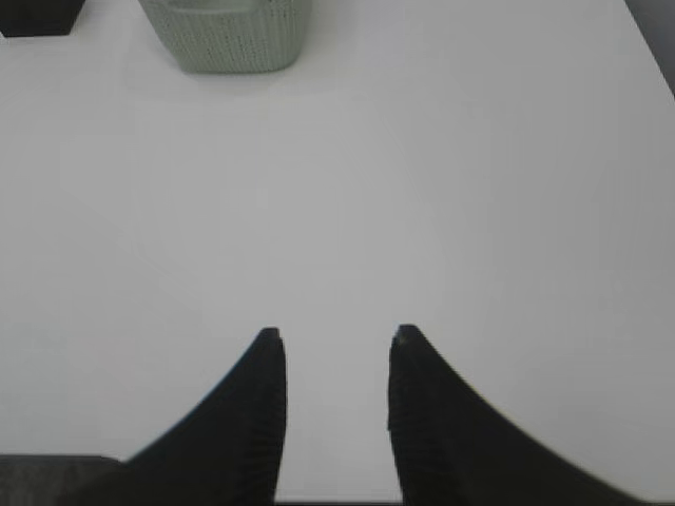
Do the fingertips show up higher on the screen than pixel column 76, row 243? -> no
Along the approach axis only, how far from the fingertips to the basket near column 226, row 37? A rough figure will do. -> 392 millimetres
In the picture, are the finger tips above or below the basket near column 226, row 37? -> below
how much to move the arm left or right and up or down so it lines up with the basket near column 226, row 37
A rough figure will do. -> left 88 millimetres; up 41 millimetres
